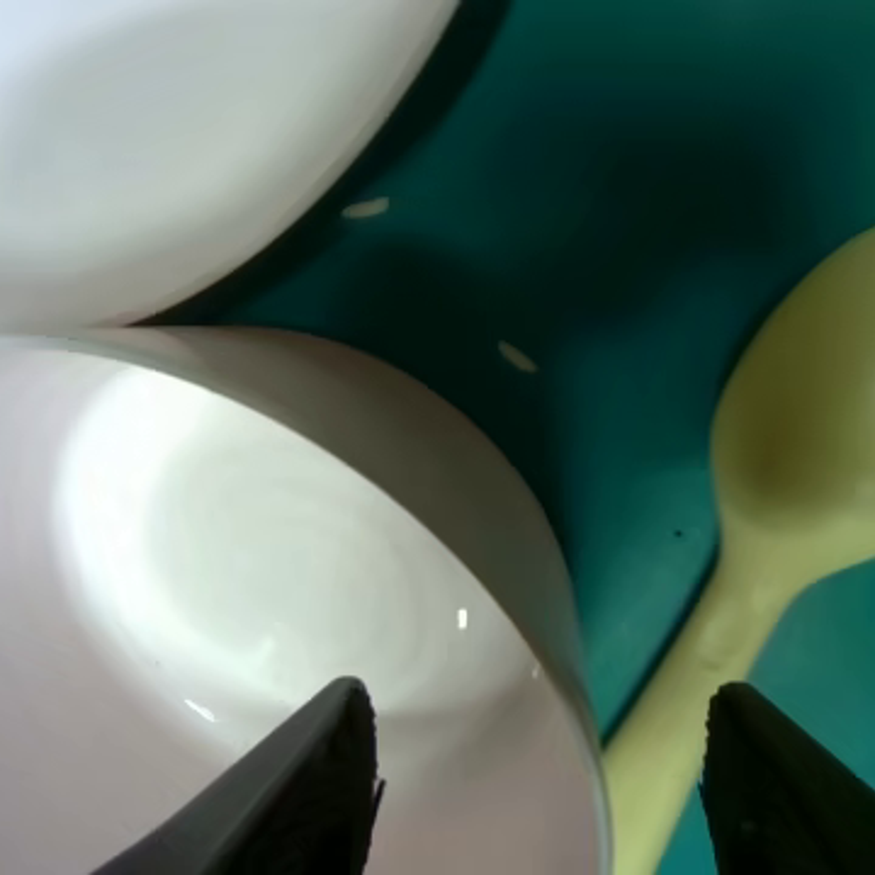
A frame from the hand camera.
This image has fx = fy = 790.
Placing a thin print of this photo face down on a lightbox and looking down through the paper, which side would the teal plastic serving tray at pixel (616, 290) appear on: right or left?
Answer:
Left.
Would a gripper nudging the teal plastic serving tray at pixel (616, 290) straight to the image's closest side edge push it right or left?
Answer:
Right.
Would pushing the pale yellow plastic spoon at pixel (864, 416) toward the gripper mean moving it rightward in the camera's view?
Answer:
No.
